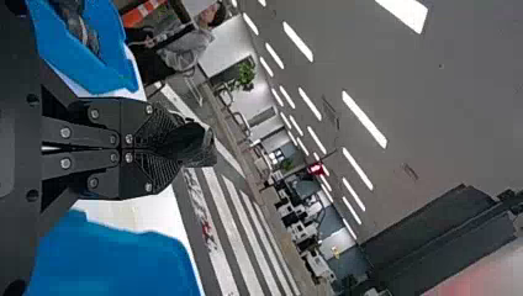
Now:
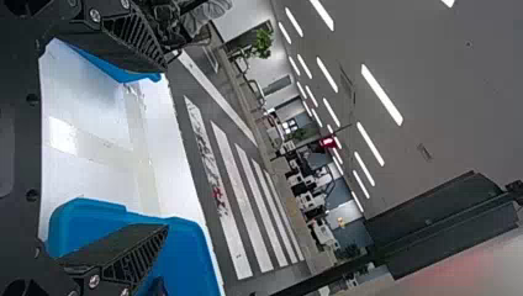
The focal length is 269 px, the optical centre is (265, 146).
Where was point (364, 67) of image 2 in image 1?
[345, 93]
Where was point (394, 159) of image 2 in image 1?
[381, 182]
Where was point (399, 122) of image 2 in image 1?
[383, 145]
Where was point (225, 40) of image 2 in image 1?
[208, 75]
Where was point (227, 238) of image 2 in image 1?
[217, 275]
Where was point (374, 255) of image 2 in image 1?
[376, 279]
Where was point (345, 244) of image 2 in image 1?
[342, 275]
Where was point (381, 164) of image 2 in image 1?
[370, 188]
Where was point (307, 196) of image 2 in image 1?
[299, 226]
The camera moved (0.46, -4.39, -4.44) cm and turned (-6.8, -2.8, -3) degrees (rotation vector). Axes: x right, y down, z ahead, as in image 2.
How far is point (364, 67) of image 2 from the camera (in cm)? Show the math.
Same point in image 1: (345, 93)
Lens distortion: small
Without the rotation = (345, 93) rotated by (6.8, 2.8, 3) degrees = (366, 63)
Parallax in y = 63 - 67 = -4 px, too small to triangulate
Estimated depth ≈ 465.0 cm
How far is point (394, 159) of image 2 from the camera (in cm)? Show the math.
Same point in image 1: (381, 182)
Lens distortion: small
Without the rotation = (381, 182) rotated by (6.8, 2.8, 3) degrees = (394, 157)
Parallax in y = 157 - 159 = -2 px, too small to triangulate
Estimated depth ≈ 543.9 cm
